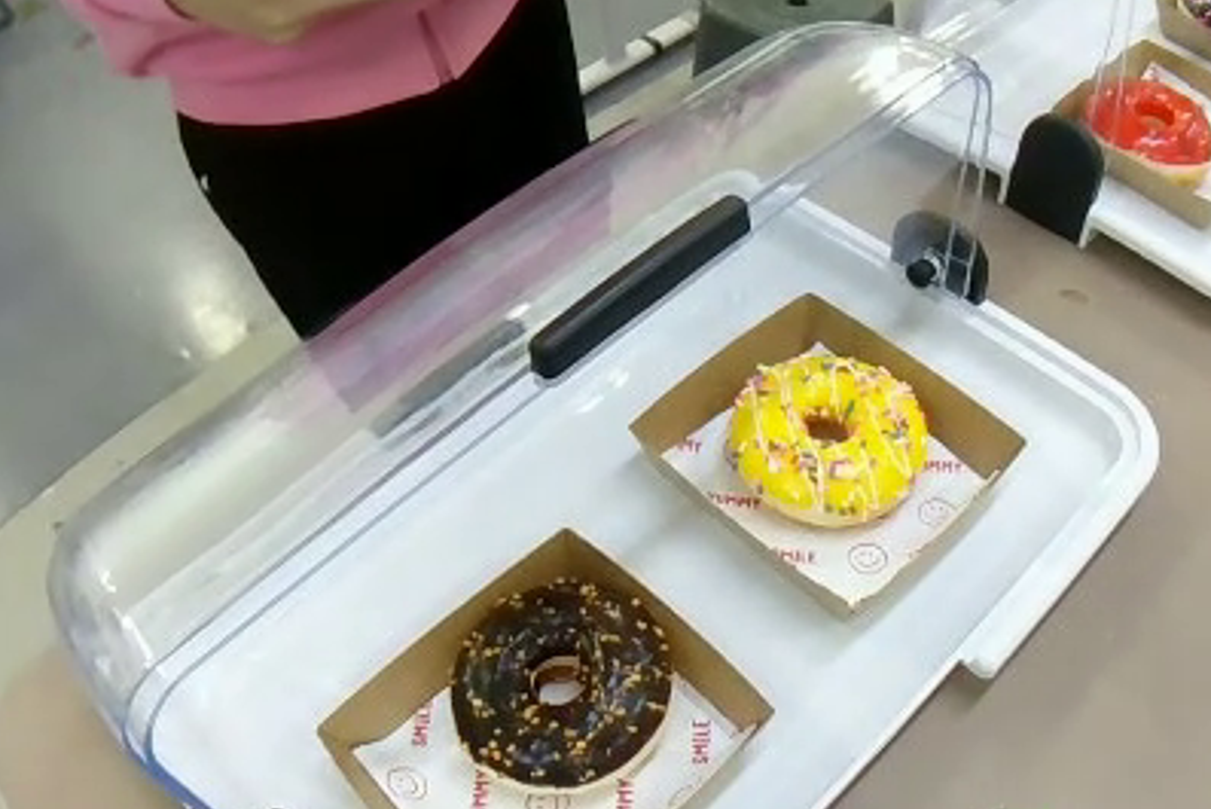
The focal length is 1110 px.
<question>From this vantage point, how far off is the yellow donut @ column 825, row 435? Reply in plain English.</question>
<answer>From where the picture was taken, the yellow donut @ column 825, row 435 is about 522 millimetres away.</answer>
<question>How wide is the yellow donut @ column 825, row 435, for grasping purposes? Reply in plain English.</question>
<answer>For the yellow donut @ column 825, row 435, the width is 94 millimetres.</answer>
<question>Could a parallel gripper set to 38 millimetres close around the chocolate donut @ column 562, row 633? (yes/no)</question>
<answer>No.</answer>
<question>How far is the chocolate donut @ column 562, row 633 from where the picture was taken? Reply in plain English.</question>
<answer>Measured from the camera, the chocolate donut @ column 562, row 633 is 464 millimetres away.</answer>
